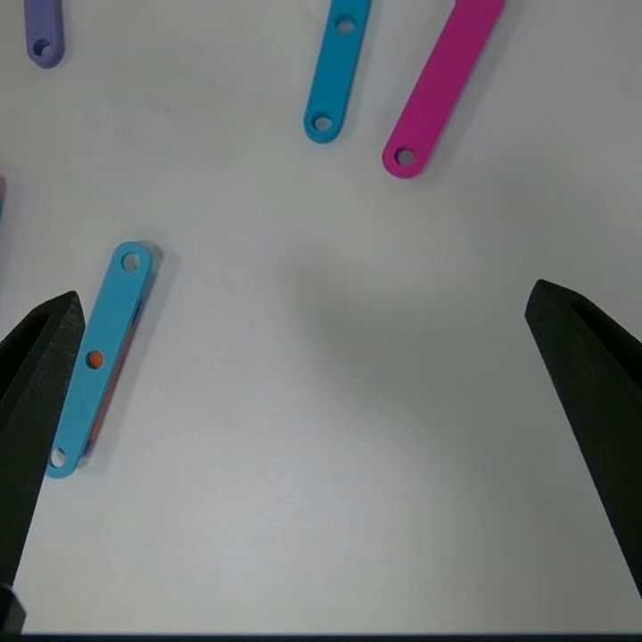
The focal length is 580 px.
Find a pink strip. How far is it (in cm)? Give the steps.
Location: (468, 28)
Endpoints: (420, 74), (460, 93)
Size in the image = sqrt((460 - 420)**2 + (93 - 74)**2) = 44 px
Actual size ~ 2.0 cm
Distance = focal length * actual size / size in the image = 580 * 2.0 / 44 = 26.4 cm
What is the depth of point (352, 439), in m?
0.265
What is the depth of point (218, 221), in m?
0.288
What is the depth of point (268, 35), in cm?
29.4
